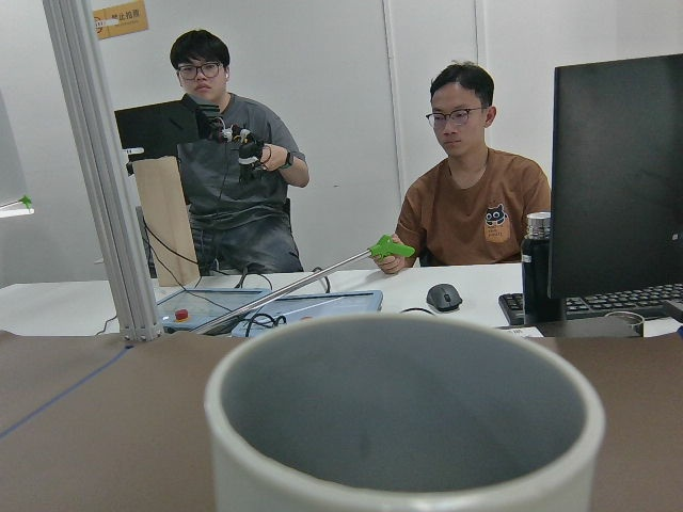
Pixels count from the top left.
How much distance separates the camera from the spot at pixel [575, 385]?
=> 0.11m
How far is the spot at pixel [387, 125] from me, looking through this camera?
=> 2.51m
Distance of the spot at pixel [387, 125] relative to the spot at pixel [319, 65]?
=> 0.46m
Distance between the spot at pixel [328, 50] and the spot at pixel [575, 385] please
=> 2.59m
